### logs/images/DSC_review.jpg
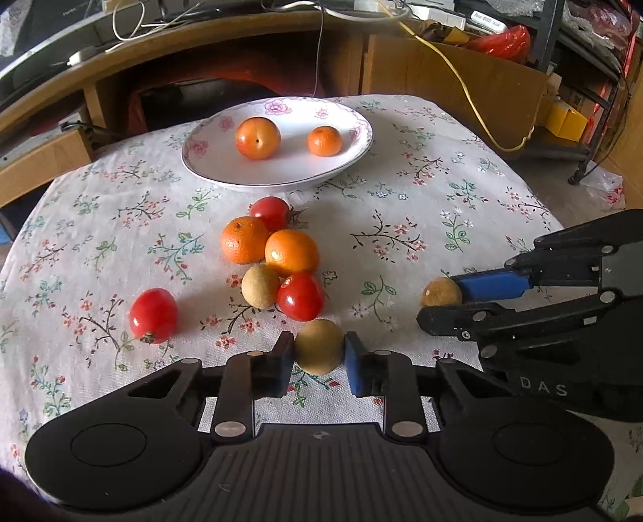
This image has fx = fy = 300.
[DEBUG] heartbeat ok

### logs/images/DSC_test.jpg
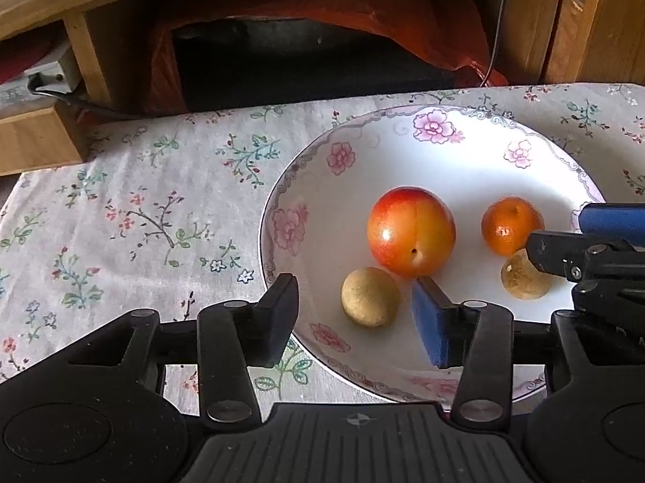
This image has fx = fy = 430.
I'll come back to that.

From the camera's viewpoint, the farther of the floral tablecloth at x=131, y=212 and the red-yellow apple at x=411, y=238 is the floral tablecloth.
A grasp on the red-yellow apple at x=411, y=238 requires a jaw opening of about 0.043 metres.
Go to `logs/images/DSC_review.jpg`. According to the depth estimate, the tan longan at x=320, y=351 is 0.138 metres from the camera.
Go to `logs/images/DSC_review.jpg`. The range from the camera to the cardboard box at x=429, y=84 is 0.399 metres.
